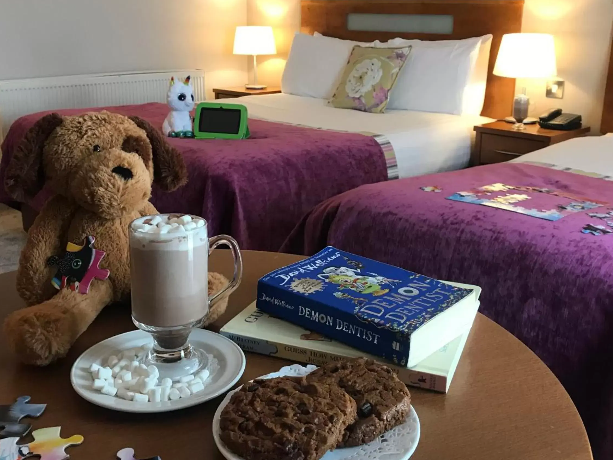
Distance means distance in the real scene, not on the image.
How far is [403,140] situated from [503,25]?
39.2 inches

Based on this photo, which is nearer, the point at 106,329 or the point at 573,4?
the point at 106,329

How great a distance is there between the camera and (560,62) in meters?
3.25

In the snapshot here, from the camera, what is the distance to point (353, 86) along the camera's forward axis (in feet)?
11.5

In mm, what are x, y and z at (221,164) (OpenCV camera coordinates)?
(-299, -230, 2333)

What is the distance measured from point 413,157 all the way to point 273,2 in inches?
87.3

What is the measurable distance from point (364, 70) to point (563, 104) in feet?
3.38

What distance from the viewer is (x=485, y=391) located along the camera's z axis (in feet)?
2.88

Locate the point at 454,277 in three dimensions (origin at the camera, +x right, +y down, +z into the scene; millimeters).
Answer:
(363, 116, 1623)

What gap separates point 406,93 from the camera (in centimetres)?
351

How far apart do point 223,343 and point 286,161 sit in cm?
158

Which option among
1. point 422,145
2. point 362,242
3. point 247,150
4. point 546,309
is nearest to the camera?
point 546,309

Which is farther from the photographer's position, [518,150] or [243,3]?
[243,3]

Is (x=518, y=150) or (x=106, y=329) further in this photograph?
(x=518, y=150)

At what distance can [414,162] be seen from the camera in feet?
9.60

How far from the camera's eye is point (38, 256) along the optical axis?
1020 millimetres

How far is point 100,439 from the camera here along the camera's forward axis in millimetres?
774

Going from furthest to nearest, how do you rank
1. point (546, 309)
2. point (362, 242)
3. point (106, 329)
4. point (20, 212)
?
point (20, 212), point (362, 242), point (546, 309), point (106, 329)

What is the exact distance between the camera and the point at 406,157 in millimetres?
2890

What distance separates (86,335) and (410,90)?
279 cm

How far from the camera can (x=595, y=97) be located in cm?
316

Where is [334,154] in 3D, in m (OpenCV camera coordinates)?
(0.11, -0.30, 2.62)

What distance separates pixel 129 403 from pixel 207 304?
160 mm
